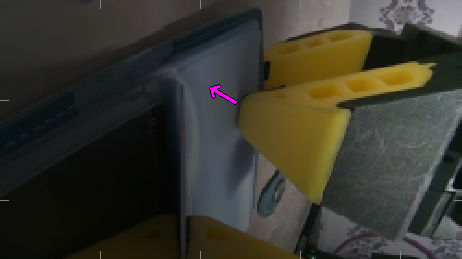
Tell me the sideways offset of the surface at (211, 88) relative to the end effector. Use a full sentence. Laterally, the surface at (211, 88) lies away from the gripper tips by 0.8 cm right.
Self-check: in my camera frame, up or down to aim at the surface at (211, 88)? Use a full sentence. Seen from the hand camera, aiming at the surface at (211, 88) calls for a shift up.
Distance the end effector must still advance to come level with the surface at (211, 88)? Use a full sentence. Measured along the approach axis, the fingertips are short of the surface at (211, 88) by 3.9 cm.
